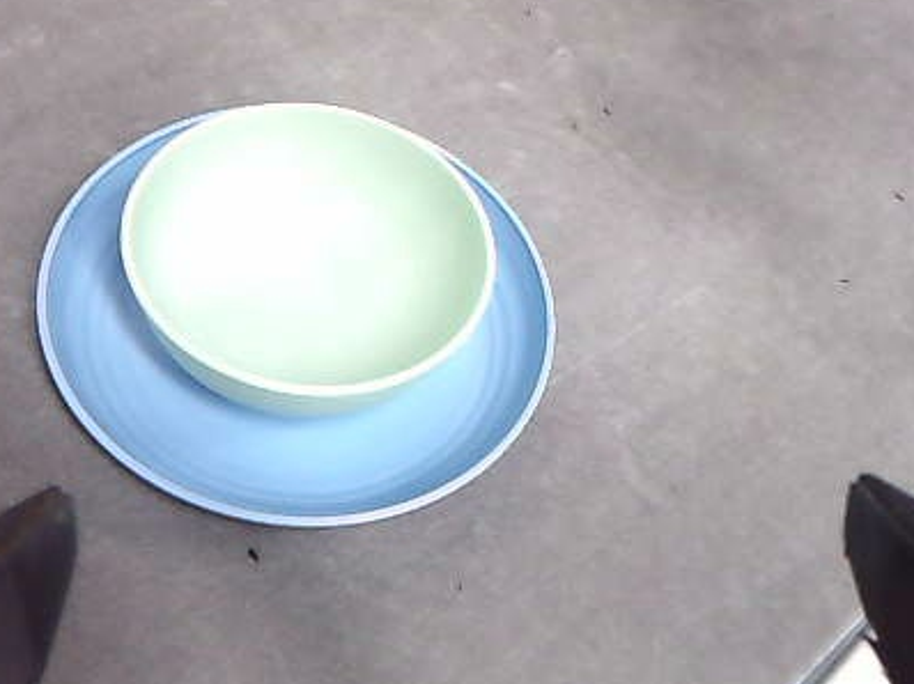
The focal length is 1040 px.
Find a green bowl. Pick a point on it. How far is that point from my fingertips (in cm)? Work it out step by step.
Where the fingertips would meet: pixel (473, 510), depth ≈ 12.3 cm
Green bowl: pixel (306, 249), depth ≈ 44.6 cm
Forward = object depth - fingertip depth = 44.6 - 12.3 = 32.3 cm
Right of the fingertips ≈ -6.9 cm
Down from the fingertips ≈ -3.4 cm
Total distance = √(forward² + right² + down²) = √(32.3² + (-6.9)² + (-3.4)²) = 33.2 cm
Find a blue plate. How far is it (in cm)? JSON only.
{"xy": [384, 460], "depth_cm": 39.8}
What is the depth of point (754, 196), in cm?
53.6
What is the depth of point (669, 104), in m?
0.566
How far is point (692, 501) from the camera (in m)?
0.421
